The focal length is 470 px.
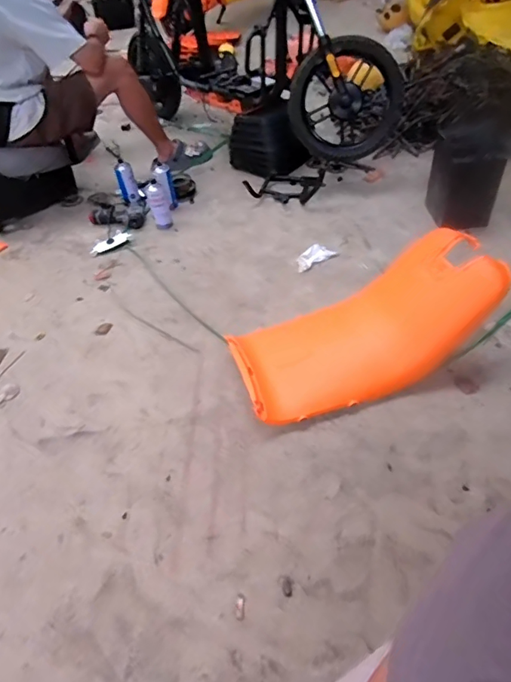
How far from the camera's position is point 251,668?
0.780 metres

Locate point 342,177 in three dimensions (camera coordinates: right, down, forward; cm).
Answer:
(37.2, -69.7, 198.2)

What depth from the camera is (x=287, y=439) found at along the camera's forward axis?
1069 millimetres

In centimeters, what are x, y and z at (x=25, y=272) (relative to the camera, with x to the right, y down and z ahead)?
(-76.2, -22.8, 155.1)

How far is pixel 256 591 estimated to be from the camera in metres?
0.851

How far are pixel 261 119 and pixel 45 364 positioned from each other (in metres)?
1.312

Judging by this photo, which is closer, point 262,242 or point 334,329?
point 334,329

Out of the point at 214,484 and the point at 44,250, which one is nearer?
the point at 214,484

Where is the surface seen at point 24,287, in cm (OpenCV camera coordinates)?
(-74.7, -17.3, 151.6)

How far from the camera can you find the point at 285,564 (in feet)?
2.887

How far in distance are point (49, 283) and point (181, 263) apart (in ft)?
1.440

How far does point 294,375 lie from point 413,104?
1806 millimetres

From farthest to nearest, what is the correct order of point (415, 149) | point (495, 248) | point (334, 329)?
point (415, 149) > point (495, 248) > point (334, 329)

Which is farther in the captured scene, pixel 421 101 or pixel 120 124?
pixel 120 124

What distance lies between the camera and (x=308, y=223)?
1.723 m

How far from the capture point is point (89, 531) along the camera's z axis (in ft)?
3.133

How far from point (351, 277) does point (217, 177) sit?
88.2 cm

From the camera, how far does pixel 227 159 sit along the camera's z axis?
2126 millimetres

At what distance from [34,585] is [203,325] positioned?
0.730 meters

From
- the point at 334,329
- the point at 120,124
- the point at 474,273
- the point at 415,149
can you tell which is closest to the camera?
the point at 474,273

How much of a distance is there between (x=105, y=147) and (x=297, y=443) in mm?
1977

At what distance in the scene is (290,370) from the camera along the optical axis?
1151 millimetres

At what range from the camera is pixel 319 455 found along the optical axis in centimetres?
102.9
